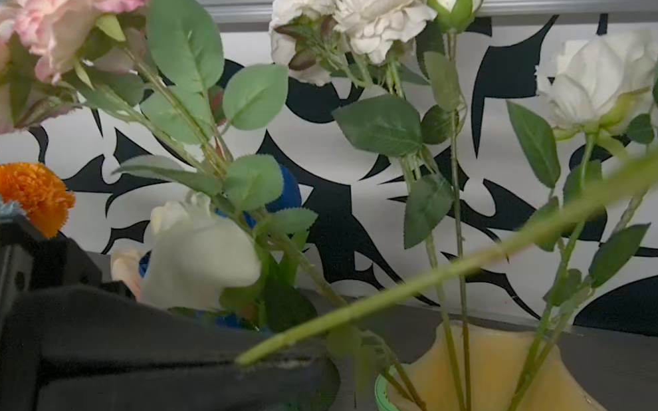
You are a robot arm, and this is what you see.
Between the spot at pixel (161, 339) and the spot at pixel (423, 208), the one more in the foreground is the spot at pixel (161, 339).
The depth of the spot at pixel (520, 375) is 0.346 metres.
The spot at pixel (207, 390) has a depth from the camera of 0.122 metres.
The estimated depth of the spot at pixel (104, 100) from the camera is 0.255 metres.
